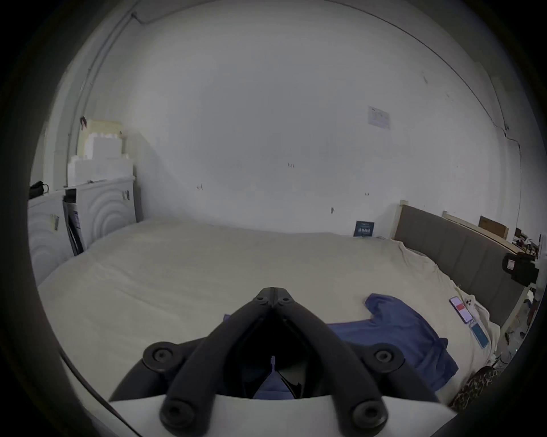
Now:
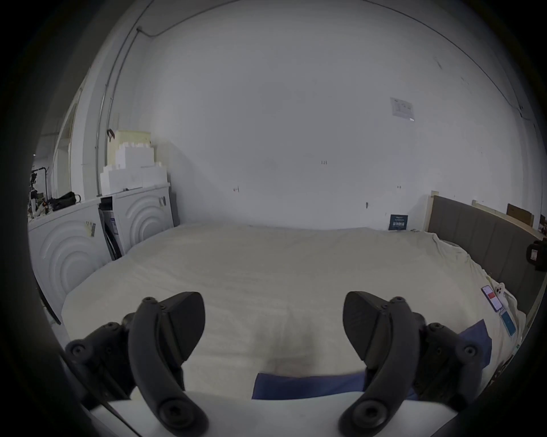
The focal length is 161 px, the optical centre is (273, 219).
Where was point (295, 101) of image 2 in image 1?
[269, 101]
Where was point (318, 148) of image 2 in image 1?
[286, 150]
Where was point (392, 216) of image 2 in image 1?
[358, 222]
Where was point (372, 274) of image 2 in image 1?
[331, 283]
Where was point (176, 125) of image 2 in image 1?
[148, 117]
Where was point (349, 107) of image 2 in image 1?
[323, 111]
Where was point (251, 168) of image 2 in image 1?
[216, 166]
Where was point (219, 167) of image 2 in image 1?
[184, 163]
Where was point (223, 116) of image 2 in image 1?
[194, 110]
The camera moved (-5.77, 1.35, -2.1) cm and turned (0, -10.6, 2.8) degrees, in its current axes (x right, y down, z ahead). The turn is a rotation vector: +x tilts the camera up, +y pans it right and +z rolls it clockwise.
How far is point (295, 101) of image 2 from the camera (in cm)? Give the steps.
Same point in image 1: (269, 101)
Lens distortion: too large to triangulate
Depth: about 94.9 cm
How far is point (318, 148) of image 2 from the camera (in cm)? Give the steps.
Same point in image 1: (286, 150)
Lens distortion: too large to triangulate
Depth: about 101.8 cm
